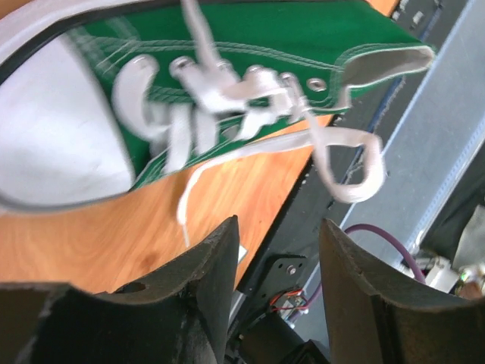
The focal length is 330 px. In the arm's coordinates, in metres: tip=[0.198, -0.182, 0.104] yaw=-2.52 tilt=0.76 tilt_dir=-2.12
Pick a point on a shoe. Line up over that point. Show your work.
Shoe: at (104, 98)
Where the gripper would land: (178, 144)
Gap right in the picture: about -0.044 m
Gap up in the picture: about 0.055 m
Picture right, in the arm's axes = (cos(yaw), sin(yaw)) = (cos(-2.52), sin(-2.52)) = (-0.813, -0.582)
Picture up, in the arm's axes = (-sin(yaw), cos(yaw)) = (0.582, -0.813)
Move = gap right * picture right + gap up * picture up = -0.044 * (-0.813, -0.582) + 0.055 * (0.582, -0.813) = (0.068, -0.019) m
Target = tip + move = (0.198, -0.182) + (0.068, -0.019) = (0.266, -0.201) m
Distance to move = sqrt(0.068^2 + (-0.019)^2) = 0.071 m
Lined up already (within 0.02 m)? 0.071 >= 0.02, so no
